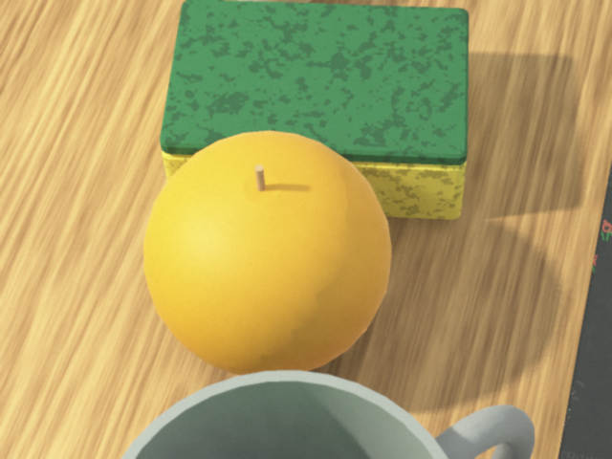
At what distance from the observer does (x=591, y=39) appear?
53.5 cm

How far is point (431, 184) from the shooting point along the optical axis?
18.54 inches

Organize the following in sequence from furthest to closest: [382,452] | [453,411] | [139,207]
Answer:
1. [139,207]
2. [453,411]
3. [382,452]

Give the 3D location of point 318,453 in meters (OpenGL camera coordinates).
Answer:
(0.004, -0.062, -0.382)

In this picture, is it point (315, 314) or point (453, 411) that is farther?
point (453, 411)

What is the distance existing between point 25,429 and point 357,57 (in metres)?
0.168

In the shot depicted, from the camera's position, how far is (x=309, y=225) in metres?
0.407

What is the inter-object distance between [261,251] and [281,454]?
0.060 metres

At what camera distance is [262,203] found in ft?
1.340

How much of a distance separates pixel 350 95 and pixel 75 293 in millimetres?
116

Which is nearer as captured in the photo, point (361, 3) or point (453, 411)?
point (453, 411)

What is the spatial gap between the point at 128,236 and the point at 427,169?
0.109 meters

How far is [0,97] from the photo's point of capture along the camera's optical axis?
1.731 feet

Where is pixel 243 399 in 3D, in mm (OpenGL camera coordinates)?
(-16, -43, -354)

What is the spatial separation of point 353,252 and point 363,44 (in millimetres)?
102

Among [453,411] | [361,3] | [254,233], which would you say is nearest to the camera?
[254,233]

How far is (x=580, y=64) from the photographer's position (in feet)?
1.732

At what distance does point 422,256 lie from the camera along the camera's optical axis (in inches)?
18.97

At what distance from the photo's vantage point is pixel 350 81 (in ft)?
1.563

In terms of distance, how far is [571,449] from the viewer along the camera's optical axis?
1.364ft

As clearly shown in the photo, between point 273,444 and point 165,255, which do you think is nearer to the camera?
point 273,444

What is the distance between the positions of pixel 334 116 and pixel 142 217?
80 mm

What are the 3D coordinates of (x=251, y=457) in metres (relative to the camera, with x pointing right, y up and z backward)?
(-0.015, -0.063, -0.383)
